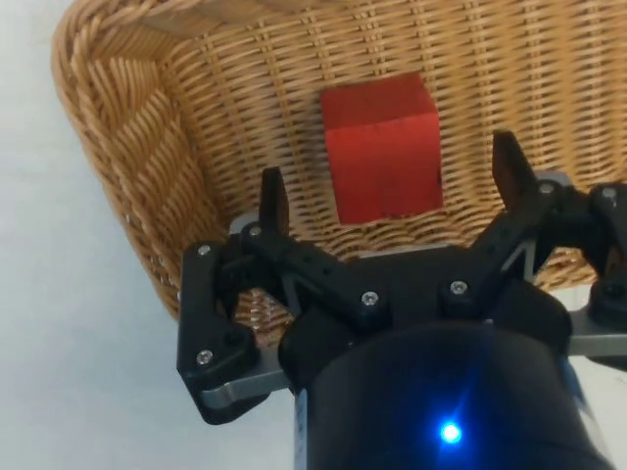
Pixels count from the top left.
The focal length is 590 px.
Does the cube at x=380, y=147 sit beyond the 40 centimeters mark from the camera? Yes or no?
No
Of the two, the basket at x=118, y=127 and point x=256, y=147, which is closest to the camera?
The basket at x=118, y=127
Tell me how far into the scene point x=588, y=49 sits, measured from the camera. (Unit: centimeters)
29.4 centimeters
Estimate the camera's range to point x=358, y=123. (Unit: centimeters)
25.7 centimeters
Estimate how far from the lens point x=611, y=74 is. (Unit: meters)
0.302 meters
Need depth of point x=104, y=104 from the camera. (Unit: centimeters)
25.2 centimeters
